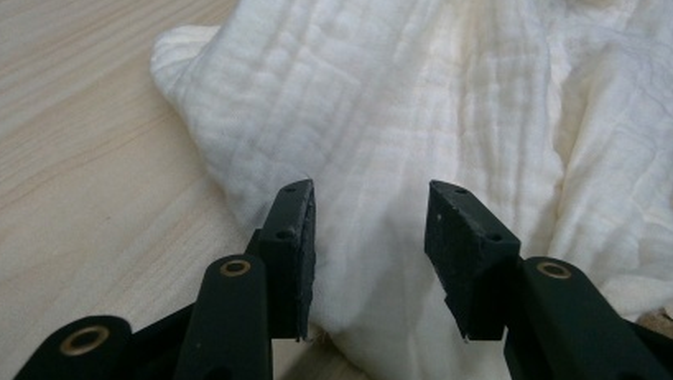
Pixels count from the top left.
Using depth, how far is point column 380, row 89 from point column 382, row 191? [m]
0.04
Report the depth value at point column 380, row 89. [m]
0.13
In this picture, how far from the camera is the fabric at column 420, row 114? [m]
0.13
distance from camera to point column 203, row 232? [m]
0.12
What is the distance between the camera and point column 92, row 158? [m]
0.12
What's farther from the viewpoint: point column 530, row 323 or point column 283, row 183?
point column 283, row 183
